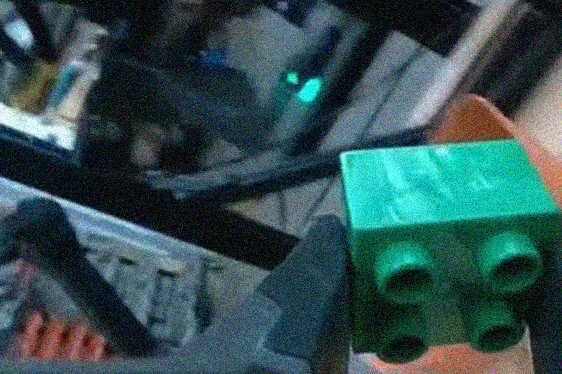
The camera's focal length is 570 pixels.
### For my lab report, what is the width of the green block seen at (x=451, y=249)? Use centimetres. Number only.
3.1

